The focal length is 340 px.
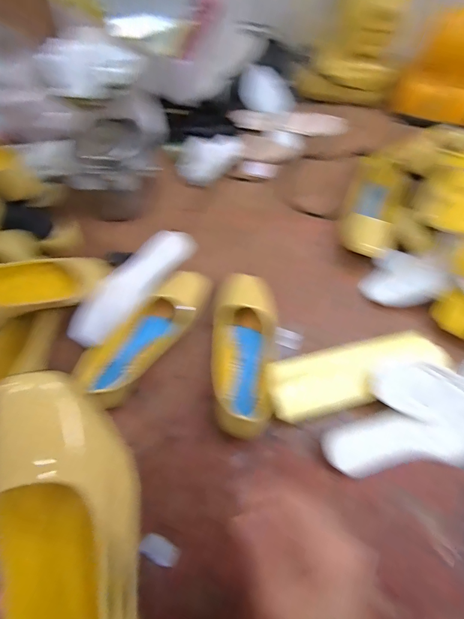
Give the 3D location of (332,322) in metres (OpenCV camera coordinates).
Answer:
(0.164, 0.021, 0.563)

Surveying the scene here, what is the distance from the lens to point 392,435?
46.7cm

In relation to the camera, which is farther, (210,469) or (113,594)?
(210,469)

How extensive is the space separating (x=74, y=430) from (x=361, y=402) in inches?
14.39

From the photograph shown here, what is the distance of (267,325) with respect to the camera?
513 mm

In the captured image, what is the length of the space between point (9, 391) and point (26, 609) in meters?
0.170

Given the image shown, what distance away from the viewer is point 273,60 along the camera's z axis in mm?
787

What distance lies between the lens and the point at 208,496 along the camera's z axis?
1.436 ft

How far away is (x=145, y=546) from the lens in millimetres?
407

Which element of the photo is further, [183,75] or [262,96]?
[262,96]

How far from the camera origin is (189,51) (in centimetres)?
65.7

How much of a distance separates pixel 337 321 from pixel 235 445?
0.256 meters

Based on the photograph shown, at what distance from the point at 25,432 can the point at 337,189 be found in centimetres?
64.4

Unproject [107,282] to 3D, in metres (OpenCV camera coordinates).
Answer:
(-0.198, -0.042, 0.545)

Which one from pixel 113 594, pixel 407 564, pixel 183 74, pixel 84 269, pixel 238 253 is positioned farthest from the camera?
pixel 183 74

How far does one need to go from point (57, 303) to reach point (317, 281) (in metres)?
0.399

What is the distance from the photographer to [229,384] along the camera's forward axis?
1.565ft

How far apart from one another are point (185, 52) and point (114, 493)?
736 mm

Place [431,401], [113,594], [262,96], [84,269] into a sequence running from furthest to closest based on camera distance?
[262,96] > [84,269] > [431,401] > [113,594]

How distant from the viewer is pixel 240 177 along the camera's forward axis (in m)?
0.707

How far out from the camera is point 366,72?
0.794 metres

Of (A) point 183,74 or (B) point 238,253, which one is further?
(A) point 183,74

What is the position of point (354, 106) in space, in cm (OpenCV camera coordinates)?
(30.0, -49.7, 84.2)
